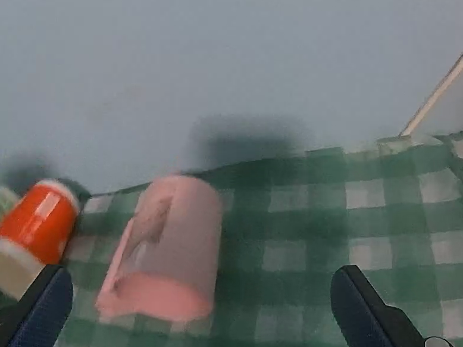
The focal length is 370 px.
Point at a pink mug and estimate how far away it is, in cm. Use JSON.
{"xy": [170, 258], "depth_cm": 23.7}
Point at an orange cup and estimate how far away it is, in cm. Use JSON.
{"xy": [30, 231], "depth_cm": 30.7}
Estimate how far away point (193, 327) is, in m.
0.268
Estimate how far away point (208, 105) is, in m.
0.320
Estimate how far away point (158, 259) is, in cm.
23.5
